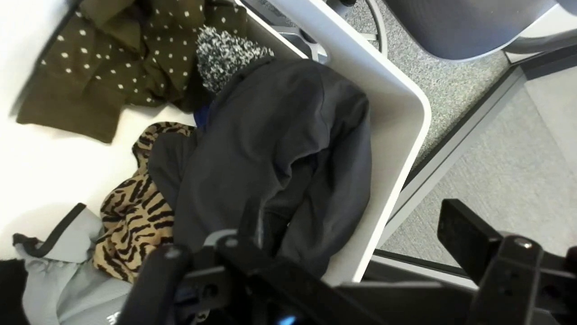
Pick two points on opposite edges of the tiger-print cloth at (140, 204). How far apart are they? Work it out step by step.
Actual size ≈ 14.8 cm
Opposite edges: (125, 280), (157, 123)
Size in pixels = √((157 - 125)² + (280 - 123)²) = 160 px
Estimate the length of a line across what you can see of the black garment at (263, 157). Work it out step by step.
Actual size ≈ 18.8 cm
Opposite edges: (159, 136), (370, 180)
Size in pixels = √((370 - 159)² + (180 - 136)²) = 216 px
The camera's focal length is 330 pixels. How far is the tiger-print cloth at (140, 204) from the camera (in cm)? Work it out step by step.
Distance = focal length × actual size / size in pixels = 330 × 14.8 / 160 = 30.5 cm
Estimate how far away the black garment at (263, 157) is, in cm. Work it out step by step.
Distance = focal length × actual size / size in pixels = 330 × 18.8 / 216 = 28.7 cm
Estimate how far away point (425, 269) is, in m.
0.80
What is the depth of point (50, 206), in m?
0.29
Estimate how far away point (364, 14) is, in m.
1.25
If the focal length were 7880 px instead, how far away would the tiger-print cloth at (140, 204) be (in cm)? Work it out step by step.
Distance = focal length × actual size / size in pixels = 7880 × 14.8 / 160 = 728.9 cm
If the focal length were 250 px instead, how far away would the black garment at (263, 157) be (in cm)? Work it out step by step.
Distance = focal length × actual size / size in pixels = 250 × 18.8 / 216 = 21.8 cm
